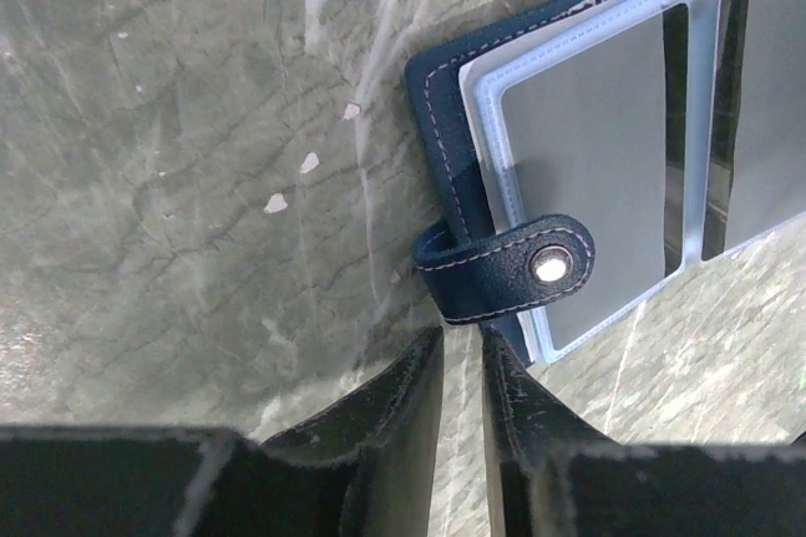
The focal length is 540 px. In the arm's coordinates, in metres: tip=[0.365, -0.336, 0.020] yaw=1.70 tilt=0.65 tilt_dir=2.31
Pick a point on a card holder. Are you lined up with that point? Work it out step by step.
Card holder: pixel (677, 104)
Spot straight below the gripper: (450, 326)
Error right in the picture ≈ 0.053 m
Error up in the picture ≈ 0.061 m
Picture right, in the arm's axes = (cos(yaw), sin(yaw)) = (cos(1.70), sin(1.70)) = (-0.129, 0.992)
Picture up, in the arm's axes = (-sin(yaw), cos(yaw)) = (-0.992, -0.129)
Move = error right × picture right + error up × picture up = 0.053 × (-0.129, 0.992) + 0.061 × (-0.992, -0.129) = (-0.067, 0.045) m
Target = tip + move = (0.365, -0.336) + (-0.067, 0.045) = (0.298, -0.291) m
Length of the move = √((-0.067)² + 0.045²) = 0.081 m
Lined up (within 0.02 m)? 0.081 ≥ 0.02, so no
